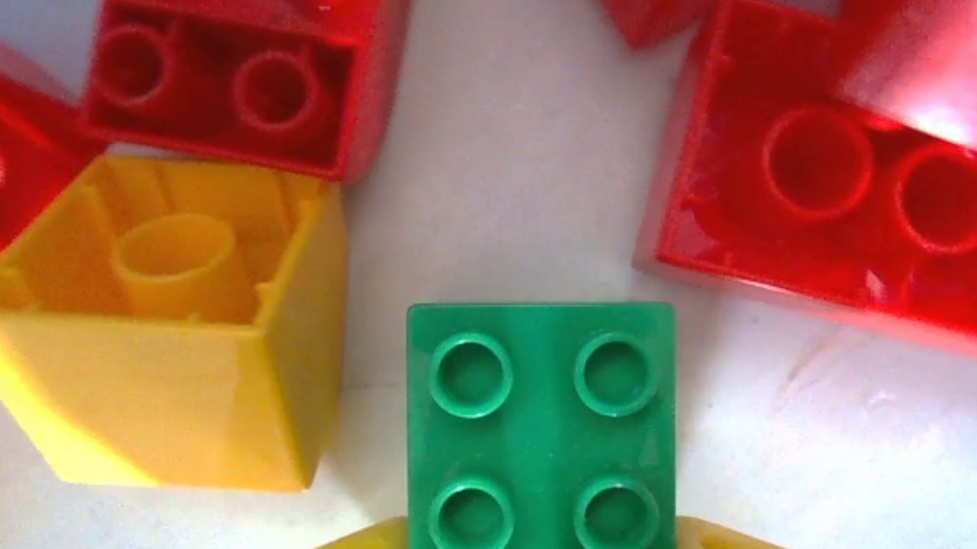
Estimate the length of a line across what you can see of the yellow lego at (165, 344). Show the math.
True span ≈ 3.9 cm
Edge pixels: (161, 484), (171, 162)
Span in the image = √((171 - 161)² + (484 - 162)²) = 322 px
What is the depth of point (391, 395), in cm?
9.6
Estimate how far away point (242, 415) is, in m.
0.073
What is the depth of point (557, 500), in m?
0.076
